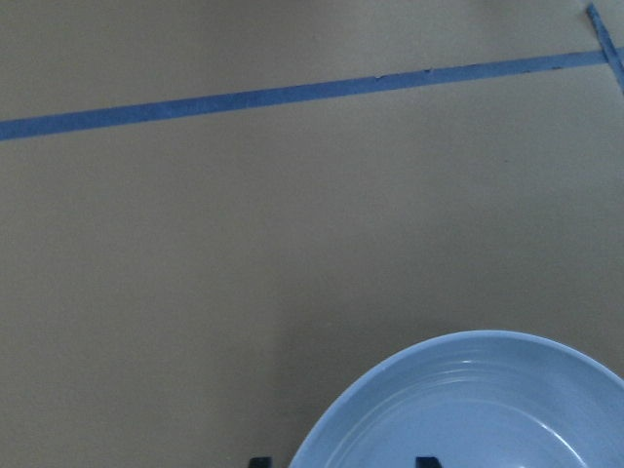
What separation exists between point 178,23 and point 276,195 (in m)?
0.106

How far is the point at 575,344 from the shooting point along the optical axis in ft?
0.759

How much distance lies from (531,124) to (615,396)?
0.496ft

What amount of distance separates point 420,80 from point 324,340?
15.5 centimetres

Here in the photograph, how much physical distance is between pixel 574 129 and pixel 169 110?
231mm

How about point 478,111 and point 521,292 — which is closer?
point 521,292

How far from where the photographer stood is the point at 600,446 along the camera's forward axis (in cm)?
20.2

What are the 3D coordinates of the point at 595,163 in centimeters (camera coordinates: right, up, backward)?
(16.6, 4.3, -26.5)

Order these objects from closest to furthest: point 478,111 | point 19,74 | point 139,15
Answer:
point 19,74 → point 139,15 → point 478,111

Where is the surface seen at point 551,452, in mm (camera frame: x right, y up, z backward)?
(110, -99, -207)

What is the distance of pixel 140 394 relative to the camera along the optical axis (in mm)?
188

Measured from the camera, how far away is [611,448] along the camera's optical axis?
0.199 m

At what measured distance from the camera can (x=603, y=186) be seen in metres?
0.262

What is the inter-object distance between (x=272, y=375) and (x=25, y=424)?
9.9cm

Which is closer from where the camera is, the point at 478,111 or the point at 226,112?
the point at 226,112

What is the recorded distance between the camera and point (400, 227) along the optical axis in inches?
9.08

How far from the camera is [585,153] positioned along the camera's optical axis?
266 millimetres

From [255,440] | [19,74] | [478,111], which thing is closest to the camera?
[255,440]

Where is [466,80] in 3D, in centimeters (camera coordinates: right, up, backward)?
(8.9, 9.1, -26.3)

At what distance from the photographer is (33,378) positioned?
0.597 feet

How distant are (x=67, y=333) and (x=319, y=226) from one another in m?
0.120

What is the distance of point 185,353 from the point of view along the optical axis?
19.6 cm
